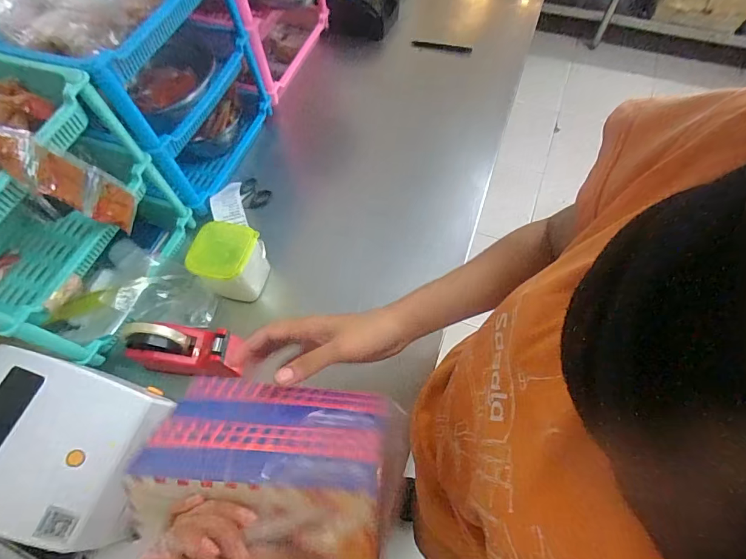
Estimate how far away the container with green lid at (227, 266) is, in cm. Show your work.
Edge pixels: (184, 264), (270, 265)
Actual span ≈ 14.0 cm
Span in the image = √((270 − 184)² + (265 − 264)²) = 86 px
Focal length ≈ 400 px
Depth = focal length × actual span / span in the image = 400 × 14.0 / 86 = 65.1 cm
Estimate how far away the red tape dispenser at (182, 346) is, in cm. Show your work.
Edge pixels: (121, 333), (241, 345)
Actual span ≈ 18.0 cm
Span in the image = √((241 − 121)² + (345 − 333)²) = 121 px
Depth = focal length × actual span / span in the image = 400 × 18.0 / 121 = 59.5 cm
